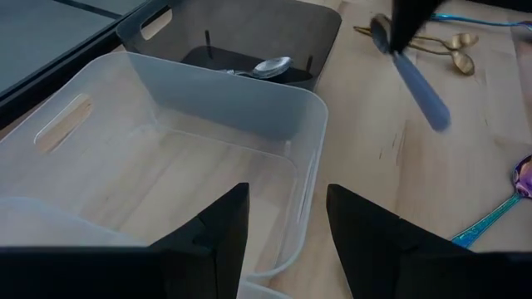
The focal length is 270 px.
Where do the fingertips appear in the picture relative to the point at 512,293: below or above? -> above
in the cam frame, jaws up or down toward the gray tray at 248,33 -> up
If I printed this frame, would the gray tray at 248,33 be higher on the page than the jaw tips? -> yes
